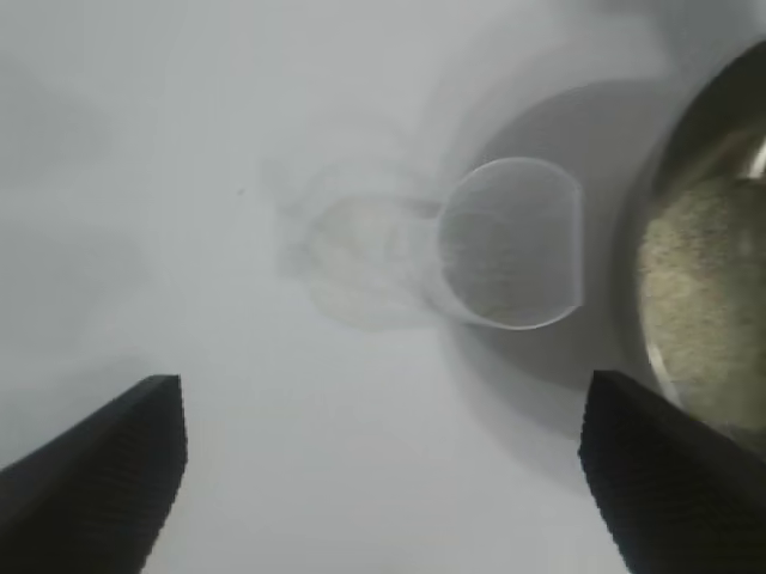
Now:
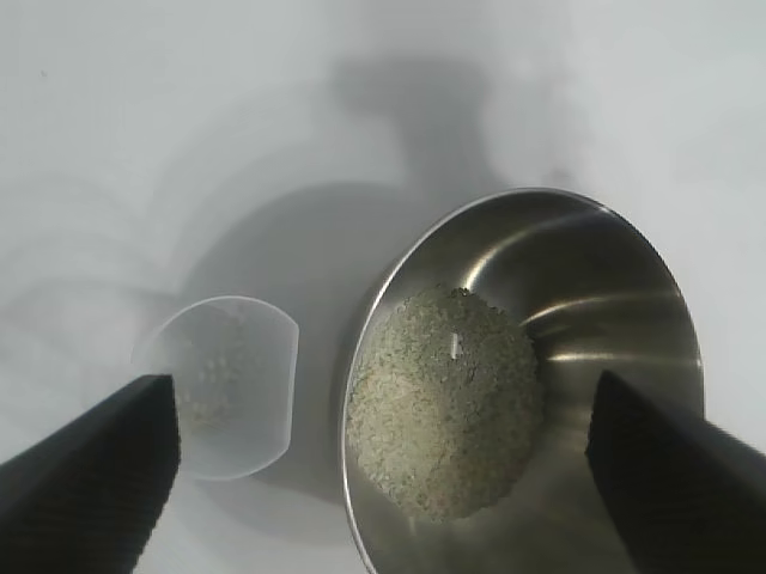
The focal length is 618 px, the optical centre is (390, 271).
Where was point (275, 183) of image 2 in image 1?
[528, 91]
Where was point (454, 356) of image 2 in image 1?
[744, 253]
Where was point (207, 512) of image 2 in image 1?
[492, 407]
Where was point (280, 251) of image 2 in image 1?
[538, 156]
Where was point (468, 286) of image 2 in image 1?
[752, 175]
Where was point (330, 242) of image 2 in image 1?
[589, 143]
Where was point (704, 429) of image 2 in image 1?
on the gripper
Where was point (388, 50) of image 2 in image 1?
out of view
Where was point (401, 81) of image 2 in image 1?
out of view
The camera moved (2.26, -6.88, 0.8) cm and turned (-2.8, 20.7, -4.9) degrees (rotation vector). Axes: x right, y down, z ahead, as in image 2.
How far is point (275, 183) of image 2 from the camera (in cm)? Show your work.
Match in image 1: (528, 91)
Lens distortion: small
With the camera's turn undone = (528, 91) rotated by (2.8, -20.7, 4.9) degrees = (319, 64)
Parallax in y = 64 - 183 = -119 px
Pixels from centre = 64 - 271 = -207 px
Depth = (focal length * move down - pixels from centre * move ahead) / parallax = (618 * (-6.88) - (-207) * 0.8) / (-119) = (-4251.84 - (-165.6)) / (-119) = -4086.24 / (-119) = 34.3 cm
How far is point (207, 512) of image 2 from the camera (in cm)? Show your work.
Match in image 1: (492, 407)
Lens distortion: small
With the camera's turn undone = (492, 407) rotated by (2.8, -20.7, 4.9) degrees = (256, 375)
Parallax in y = 375 - 512 = -137 px
Pixels from centre = 375 - 271 = 104 px
Depth = (focal length * move down - pixels from centre * move ahead) / parallax = (618 * (-6.88) - 104 * 0.8) / (-137) = (-4251.84 - 83.2) / (-137) = -4335.04 / (-137) = 31.6 cm
